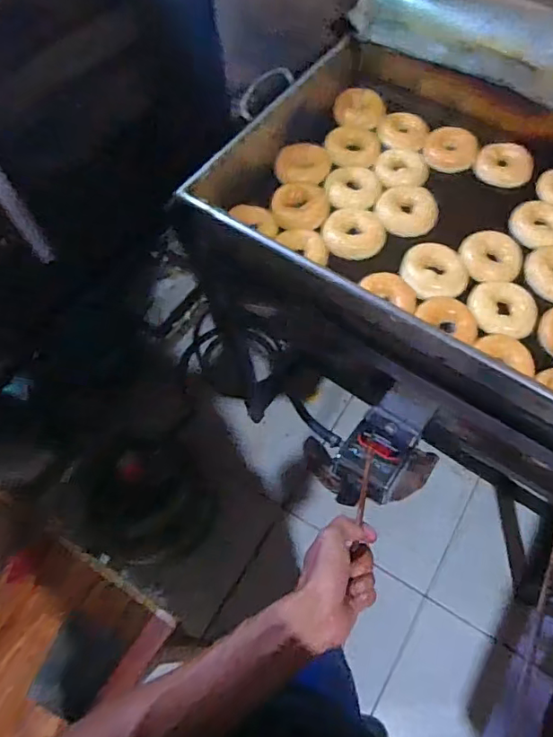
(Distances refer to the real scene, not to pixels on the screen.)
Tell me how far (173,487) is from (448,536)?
0.69m

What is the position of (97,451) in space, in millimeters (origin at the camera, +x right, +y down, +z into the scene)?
(-430, 197, 1369)

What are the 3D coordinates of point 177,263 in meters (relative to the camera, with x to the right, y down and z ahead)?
(-0.260, -0.282, 1.451)

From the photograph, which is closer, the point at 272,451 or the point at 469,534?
the point at 469,534

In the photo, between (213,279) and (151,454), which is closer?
(151,454)

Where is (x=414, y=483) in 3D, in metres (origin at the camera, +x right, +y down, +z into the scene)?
(0.356, 0.293, 1.375)

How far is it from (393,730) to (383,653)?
0.477 feet

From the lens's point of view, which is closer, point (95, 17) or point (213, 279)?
point (95, 17)

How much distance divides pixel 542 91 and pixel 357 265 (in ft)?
1.45

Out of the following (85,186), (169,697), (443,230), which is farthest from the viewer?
(85,186)

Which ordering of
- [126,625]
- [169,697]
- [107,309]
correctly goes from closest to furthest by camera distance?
[169,697]
[126,625]
[107,309]

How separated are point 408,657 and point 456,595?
176 millimetres

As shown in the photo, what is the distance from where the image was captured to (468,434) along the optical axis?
92.5cm

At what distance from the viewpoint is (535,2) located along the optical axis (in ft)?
2.64

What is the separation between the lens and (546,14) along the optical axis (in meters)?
0.81

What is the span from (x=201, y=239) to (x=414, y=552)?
947 mm

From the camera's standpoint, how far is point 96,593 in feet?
2.43

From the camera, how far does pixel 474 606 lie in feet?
4.13

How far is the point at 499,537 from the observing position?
4.222ft

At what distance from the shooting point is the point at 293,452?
58.72 inches

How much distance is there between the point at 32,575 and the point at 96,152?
66.2cm

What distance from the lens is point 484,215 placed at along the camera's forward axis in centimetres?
83.5

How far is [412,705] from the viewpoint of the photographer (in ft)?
4.00
